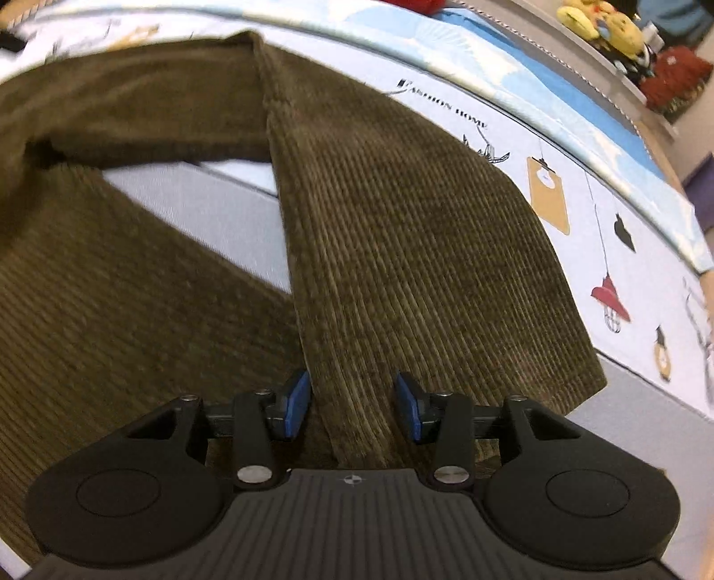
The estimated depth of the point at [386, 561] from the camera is 38 millimeters.
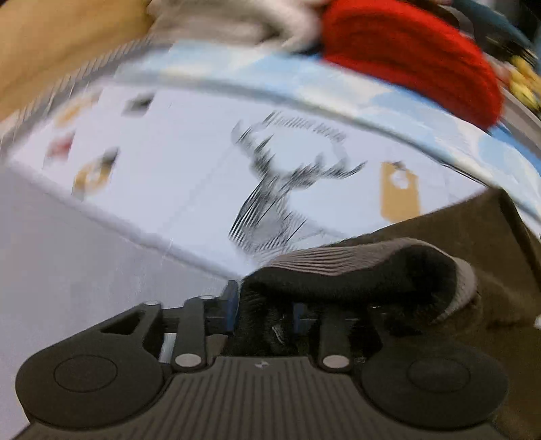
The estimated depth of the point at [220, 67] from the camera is 528 millimeters.
